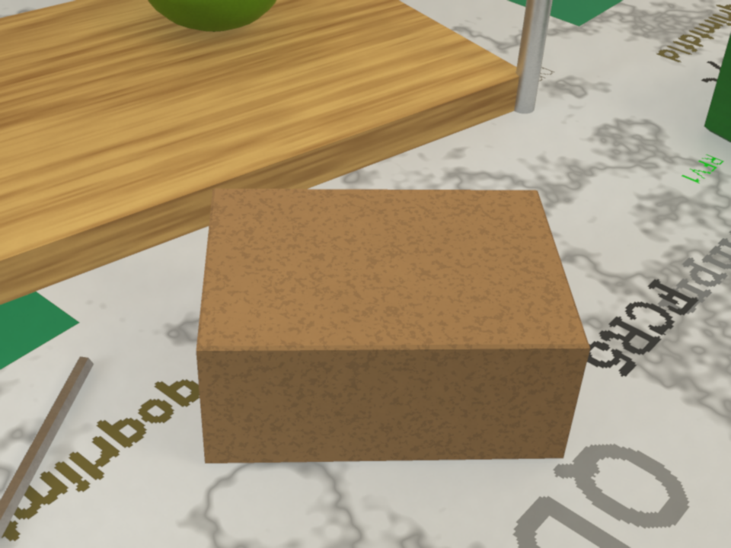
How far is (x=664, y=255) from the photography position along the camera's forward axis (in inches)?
13.88

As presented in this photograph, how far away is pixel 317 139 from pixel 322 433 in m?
0.138

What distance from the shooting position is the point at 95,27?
43.4cm

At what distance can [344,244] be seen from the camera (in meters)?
0.280

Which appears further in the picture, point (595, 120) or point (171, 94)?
point (595, 120)

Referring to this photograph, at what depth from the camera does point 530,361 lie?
25.4 centimetres

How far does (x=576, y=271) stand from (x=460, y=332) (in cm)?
10.2

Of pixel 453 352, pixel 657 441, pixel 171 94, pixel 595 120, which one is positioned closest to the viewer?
pixel 453 352

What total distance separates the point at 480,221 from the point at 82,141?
0.153m

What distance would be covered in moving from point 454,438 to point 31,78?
0.231 metres

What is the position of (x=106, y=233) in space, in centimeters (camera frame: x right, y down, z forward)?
(-8.2, -1.3, 32.9)

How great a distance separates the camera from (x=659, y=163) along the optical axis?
39.9cm

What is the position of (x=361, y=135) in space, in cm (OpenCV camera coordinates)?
(-0.2, -5.0, 37.7)

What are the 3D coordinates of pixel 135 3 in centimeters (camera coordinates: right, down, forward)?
(-10.1, -11.9, 45.4)

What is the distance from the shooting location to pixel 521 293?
10.51 inches

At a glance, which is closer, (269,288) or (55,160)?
(269,288)

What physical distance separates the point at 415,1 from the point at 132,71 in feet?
0.537

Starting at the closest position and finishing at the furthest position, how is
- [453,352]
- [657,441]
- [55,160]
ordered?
[453,352], [657,441], [55,160]

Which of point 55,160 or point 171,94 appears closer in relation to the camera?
point 55,160

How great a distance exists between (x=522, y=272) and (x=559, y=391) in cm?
3.3

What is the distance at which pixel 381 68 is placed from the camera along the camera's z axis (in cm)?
41.6

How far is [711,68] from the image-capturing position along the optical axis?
1.522 feet

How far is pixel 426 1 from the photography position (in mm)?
507
